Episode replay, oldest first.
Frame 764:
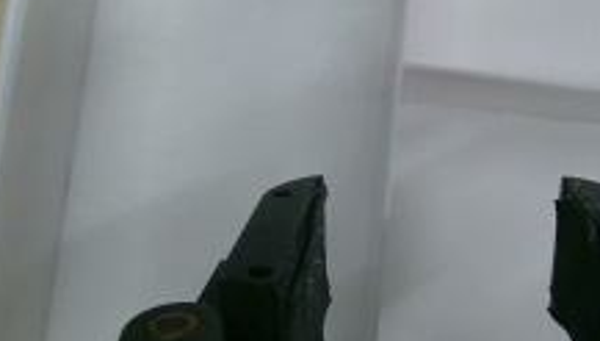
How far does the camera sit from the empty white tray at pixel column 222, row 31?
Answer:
156 millimeters.
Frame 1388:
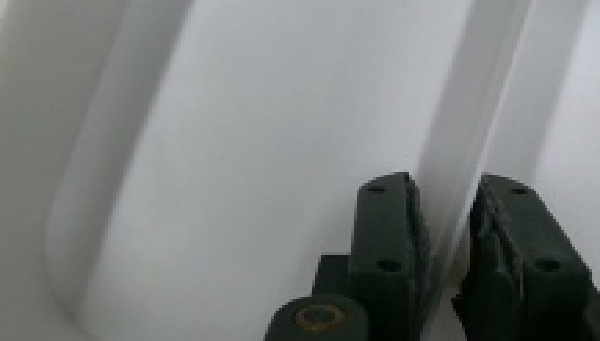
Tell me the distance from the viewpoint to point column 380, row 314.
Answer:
77 millimeters.
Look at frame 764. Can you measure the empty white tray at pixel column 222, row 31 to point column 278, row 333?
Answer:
99 millimeters.
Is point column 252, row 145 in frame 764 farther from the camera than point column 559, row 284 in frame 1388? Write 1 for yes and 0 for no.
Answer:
1
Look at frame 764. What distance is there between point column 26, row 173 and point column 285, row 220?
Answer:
86 millimeters.
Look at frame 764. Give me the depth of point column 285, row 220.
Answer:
89 millimeters.
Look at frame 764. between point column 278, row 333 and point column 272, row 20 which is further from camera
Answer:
Point column 272, row 20.
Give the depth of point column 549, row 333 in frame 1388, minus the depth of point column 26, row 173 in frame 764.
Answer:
-78 millimeters.
